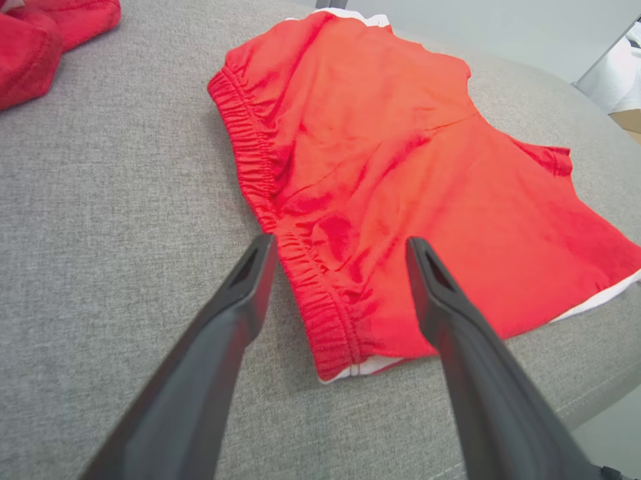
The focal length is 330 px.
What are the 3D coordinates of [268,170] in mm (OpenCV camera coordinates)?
(-27, -36, 169)

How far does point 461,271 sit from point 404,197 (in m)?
0.056

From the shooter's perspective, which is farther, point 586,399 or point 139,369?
point 586,399

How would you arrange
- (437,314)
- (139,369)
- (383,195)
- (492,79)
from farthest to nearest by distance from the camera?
(492,79) → (383,195) → (139,369) → (437,314)

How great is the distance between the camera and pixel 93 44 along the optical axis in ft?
0.645

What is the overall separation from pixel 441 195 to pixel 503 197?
0.060 metres

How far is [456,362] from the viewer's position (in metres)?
0.074

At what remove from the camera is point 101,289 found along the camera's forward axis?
5.20 inches

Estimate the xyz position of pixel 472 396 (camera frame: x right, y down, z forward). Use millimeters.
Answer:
(31, 32, 66)

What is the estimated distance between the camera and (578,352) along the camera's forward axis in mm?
218

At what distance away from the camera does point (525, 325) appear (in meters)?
0.194

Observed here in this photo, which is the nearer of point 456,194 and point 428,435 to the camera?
point 428,435

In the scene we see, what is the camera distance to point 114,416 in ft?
0.384

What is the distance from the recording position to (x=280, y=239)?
0.154m

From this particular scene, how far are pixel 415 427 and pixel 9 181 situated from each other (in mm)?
215

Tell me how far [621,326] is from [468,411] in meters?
0.277

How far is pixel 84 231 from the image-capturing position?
0.140 m

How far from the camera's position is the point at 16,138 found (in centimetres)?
14.9

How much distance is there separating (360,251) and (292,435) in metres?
0.087

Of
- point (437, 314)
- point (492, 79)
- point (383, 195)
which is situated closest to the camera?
point (437, 314)

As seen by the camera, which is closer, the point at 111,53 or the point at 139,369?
the point at 139,369

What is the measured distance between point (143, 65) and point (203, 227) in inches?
4.93

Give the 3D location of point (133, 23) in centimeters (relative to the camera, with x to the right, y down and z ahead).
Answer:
(-13.2, -15.3, 22.2)
